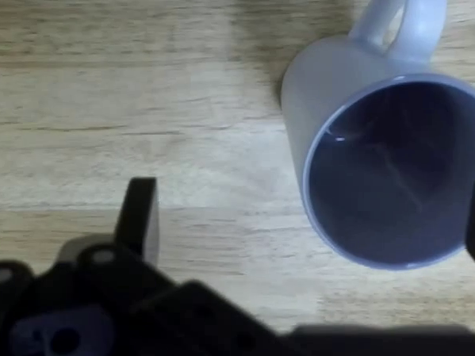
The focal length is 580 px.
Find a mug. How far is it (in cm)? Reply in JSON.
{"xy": [397, 133], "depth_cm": 33.2}
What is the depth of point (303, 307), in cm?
40.4
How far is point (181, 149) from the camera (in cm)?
36.3
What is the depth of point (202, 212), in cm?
37.9
